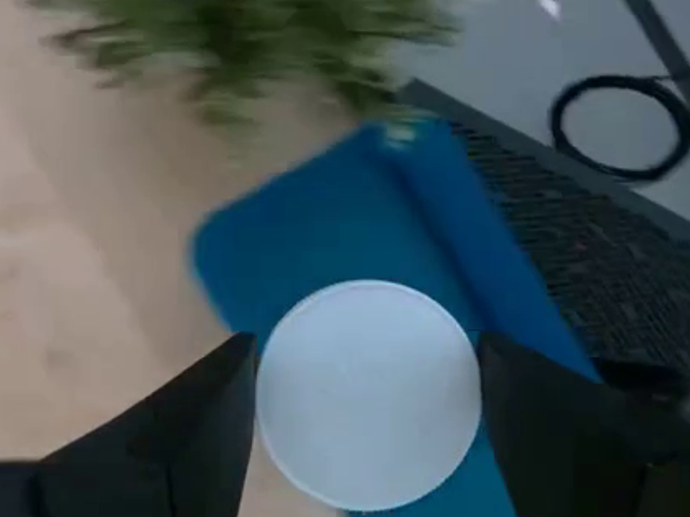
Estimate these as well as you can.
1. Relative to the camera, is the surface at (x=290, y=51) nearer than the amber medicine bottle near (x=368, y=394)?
No.
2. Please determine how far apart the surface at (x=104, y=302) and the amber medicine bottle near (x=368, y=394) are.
20.2 cm.
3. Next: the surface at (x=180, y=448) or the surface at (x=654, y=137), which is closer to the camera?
The surface at (x=180, y=448).
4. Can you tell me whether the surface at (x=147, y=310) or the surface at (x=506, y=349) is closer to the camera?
The surface at (x=506, y=349).
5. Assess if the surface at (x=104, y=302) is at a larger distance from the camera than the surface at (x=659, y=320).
No.
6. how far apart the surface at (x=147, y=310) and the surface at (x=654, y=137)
136.8 cm.
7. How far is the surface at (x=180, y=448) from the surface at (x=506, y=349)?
6.0 cm.
